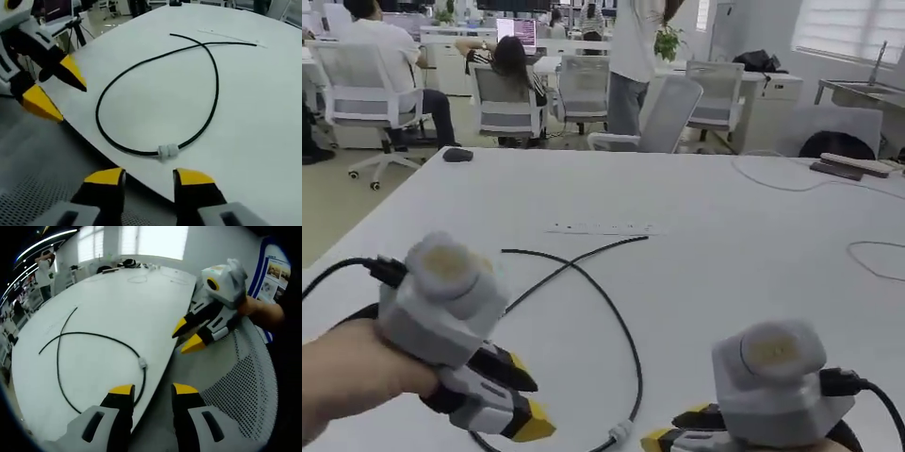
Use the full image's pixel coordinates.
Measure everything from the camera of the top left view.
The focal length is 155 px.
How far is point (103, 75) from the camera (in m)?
0.438
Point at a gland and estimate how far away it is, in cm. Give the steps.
Location: (167, 150)
Edges: (158, 152), (178, 152)
Size in the image = 178 − 158 = 20 px
True size ≈ 3.1 cm
Distance = focal length × true size ÷ size in the image = 155 × 3.1 ÷ 20 = 24.0 cm
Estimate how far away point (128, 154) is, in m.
0.251
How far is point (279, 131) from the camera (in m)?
0.218
